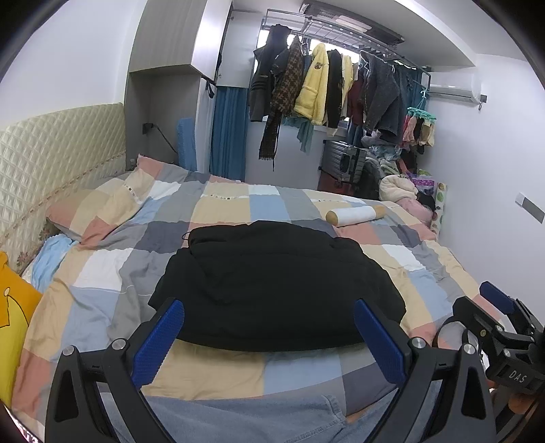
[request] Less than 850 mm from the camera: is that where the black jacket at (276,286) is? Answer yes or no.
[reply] yes
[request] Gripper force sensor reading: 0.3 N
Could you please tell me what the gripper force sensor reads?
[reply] The gripper force sensor reads 0.3 N.
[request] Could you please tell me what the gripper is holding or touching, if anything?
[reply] The gripper does not appear to be holding anything.
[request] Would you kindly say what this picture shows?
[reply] The picture shows a bedroom where black and blue grippers are positioned in front of a bed with a dark cloth item spread on it.
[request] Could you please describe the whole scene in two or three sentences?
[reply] A black piece of fabric is laid out on a bed covered with a patchwork-patterned sheet, with a white roll lying nearby. Behind the bed, clothes hang from a metal rail, and there are tall cabinets and a blue curtain. Black and blue gripper parts reach in from the bottom and right of the view.
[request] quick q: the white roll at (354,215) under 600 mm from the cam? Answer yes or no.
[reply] no
